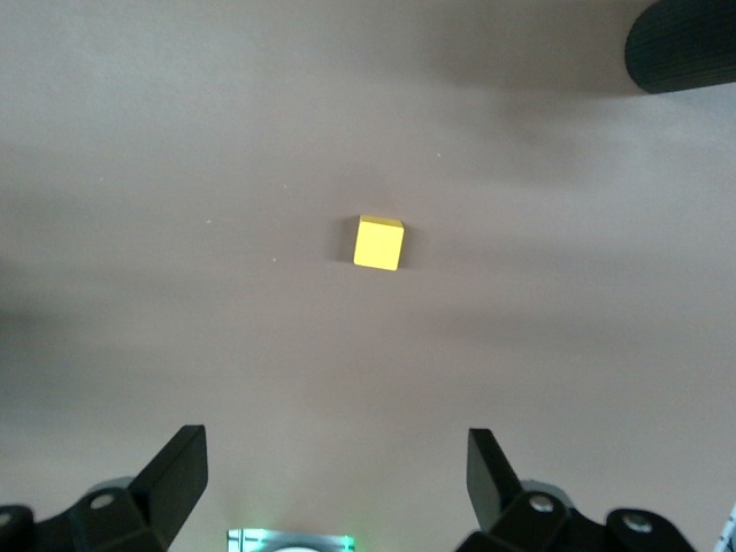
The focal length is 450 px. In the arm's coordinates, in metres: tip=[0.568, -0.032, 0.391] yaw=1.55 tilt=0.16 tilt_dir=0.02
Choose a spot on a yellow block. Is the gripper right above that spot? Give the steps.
Yellow block: at (380, 240)
Going straight down, the gripper lands at: (355, 248)
Gap right in the picture ≈ 0.028 m
Gap up in the picture ≈ 0.008 m
Picture right, in the arm's axes = (cos(yaw), sin(yaw)) = (cos(1.55), sin(1.55)) = (0.021, 1.000)
Picture up, in the arm's axes = (-sin(yaw), cos(yaw)) = (-1.000, 0.021)
Move = gap right · picture right + gap up · picture up = 0.028 · (0.021, 1.000) + 0.008 · (-1.000, 0.021) = (-0.007, 0.028) m
New position = tip + move = (0.568, -0.032) + (-0.007, 0.028) = (0.561, -0.004) m
Length of the move = √((-0.007)² + 0.028²) = 0.029 m
Lined up (within 0.02 m)? 0.029 ≥ 0.02, so no
